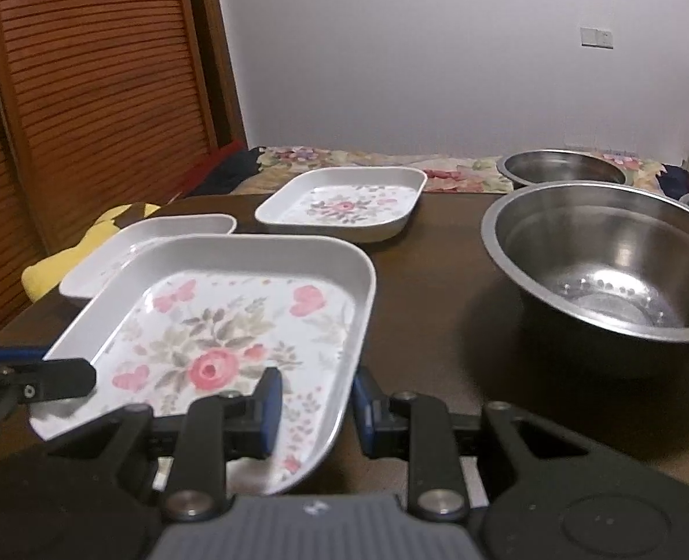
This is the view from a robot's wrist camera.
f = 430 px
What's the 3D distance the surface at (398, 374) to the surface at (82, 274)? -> Approximately 30.5 centimetres.
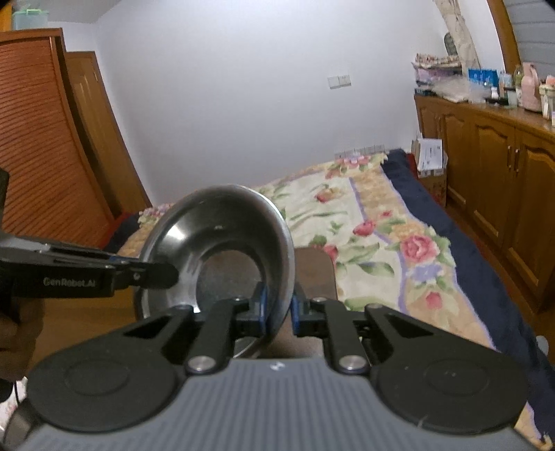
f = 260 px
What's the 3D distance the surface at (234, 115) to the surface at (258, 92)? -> Approximately 27.0 centimetres.
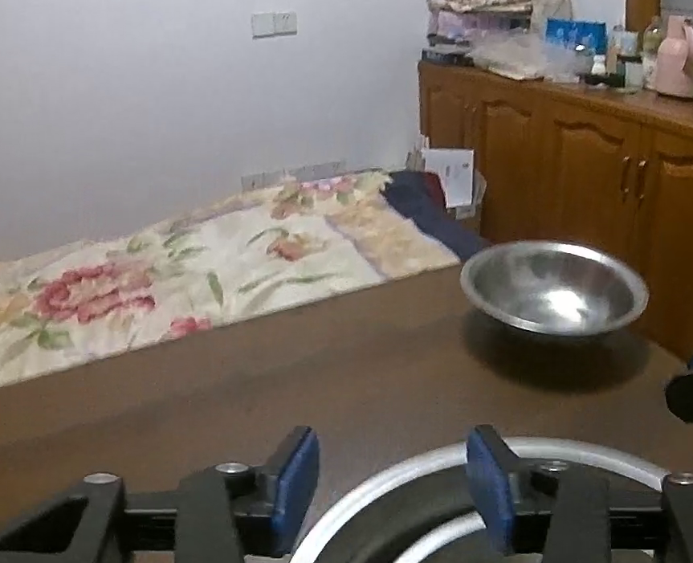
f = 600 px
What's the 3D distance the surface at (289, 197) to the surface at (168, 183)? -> Approximately 85.6 centimetres.
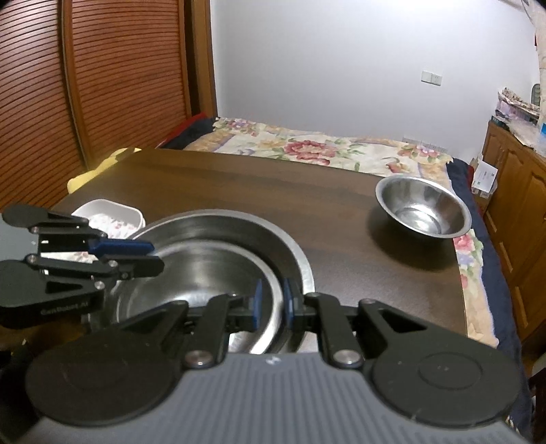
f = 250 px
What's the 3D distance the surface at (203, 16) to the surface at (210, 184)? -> Approximately 231.1 centimetres.
